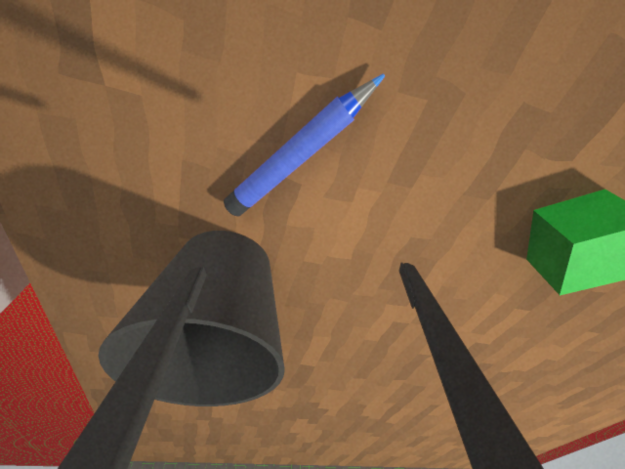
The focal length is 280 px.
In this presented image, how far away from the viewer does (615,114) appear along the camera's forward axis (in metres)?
0.146

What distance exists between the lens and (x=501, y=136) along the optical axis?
15.1 centimetres

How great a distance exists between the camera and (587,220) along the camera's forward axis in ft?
0.536

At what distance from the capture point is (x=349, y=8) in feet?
0.377

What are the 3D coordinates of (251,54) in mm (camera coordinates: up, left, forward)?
(79, 27, 123)

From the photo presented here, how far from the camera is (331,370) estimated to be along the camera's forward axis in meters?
0.305

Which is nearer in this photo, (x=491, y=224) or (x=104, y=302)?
(x=491, y=224)

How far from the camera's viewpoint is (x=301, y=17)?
0.381 feet

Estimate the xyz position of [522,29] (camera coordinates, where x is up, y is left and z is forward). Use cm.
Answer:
(8.9, -9.1, 12.2)

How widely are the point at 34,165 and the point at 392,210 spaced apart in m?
0.201

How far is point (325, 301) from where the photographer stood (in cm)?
23.1

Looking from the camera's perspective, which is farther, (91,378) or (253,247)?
(91,378)

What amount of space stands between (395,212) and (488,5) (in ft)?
0.341

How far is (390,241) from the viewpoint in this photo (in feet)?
0.637

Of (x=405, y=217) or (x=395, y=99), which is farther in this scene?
(x=405, y=217)

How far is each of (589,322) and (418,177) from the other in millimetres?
255

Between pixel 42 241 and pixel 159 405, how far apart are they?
25.6 centimetres

